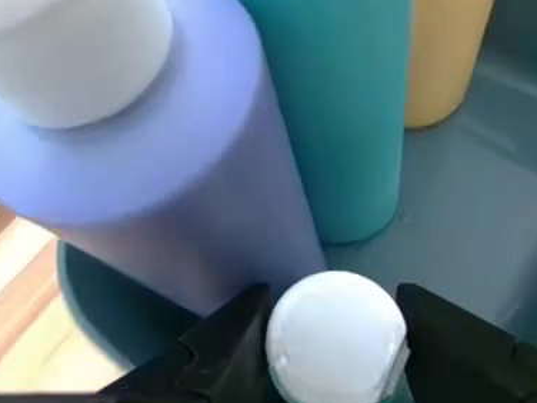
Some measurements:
[INFO] Euclidean distance to the lavender bottle seen at <140, 166> from fingertips (cm): 6
